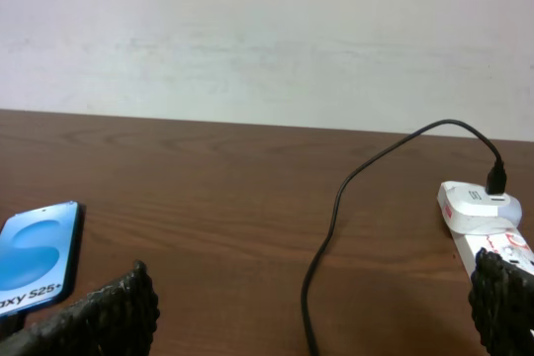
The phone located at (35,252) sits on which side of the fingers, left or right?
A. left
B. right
A
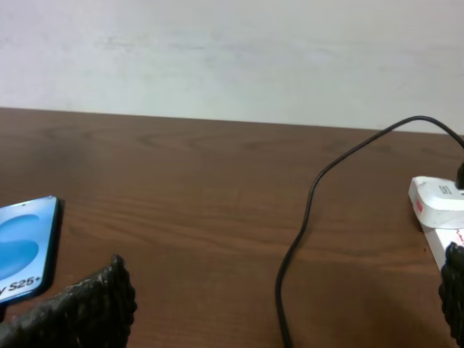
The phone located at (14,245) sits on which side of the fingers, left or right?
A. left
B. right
A
